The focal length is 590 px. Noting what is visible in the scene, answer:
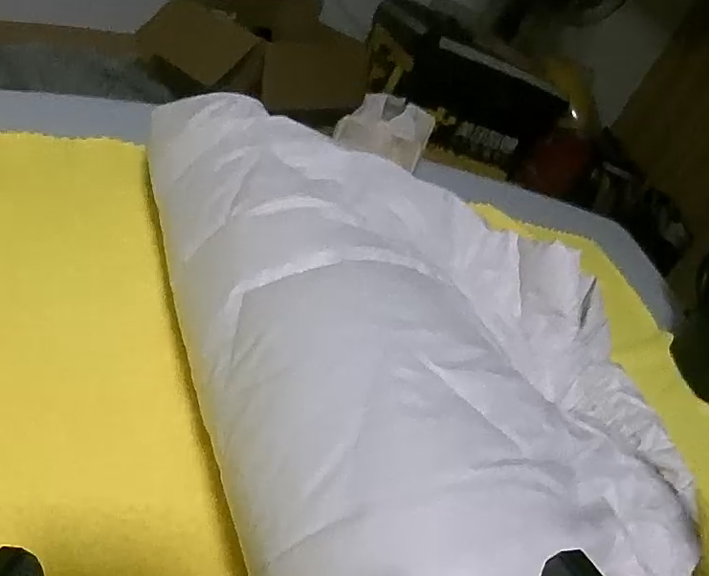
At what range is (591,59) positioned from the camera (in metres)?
2.026

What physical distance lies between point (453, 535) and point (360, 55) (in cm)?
148.0

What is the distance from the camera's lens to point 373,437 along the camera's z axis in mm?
227

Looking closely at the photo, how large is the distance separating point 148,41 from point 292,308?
1.219 m

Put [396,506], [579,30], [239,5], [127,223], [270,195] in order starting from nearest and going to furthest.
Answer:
[396,506] < [270,195] < [127,223] < [239,5] < [579,30]

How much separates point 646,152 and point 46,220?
229.5 cm

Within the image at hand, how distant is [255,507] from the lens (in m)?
0.227

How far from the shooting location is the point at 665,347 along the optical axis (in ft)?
2.100

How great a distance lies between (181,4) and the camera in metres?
1.240

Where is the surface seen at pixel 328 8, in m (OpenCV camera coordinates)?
(-0.061, -0.867, 1.671)

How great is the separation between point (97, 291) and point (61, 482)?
0.144m

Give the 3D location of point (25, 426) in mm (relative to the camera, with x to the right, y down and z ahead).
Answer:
(-175, 70, 272)

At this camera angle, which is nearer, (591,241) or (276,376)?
(276,376)

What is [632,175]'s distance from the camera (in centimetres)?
193.2

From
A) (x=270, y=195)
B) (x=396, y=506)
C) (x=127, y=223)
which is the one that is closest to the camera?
(x=396, y=506)

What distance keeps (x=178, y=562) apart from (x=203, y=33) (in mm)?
1208

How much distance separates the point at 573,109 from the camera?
5.674 feet

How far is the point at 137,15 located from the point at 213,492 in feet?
5.342

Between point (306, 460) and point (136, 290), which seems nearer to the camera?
point (306, 460)

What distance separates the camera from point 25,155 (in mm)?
439

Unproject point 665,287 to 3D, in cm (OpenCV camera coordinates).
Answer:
(47.3, -1.5, 80.7)

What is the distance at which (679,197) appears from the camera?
197.8 centimetres

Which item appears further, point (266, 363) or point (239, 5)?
point (239, 5)
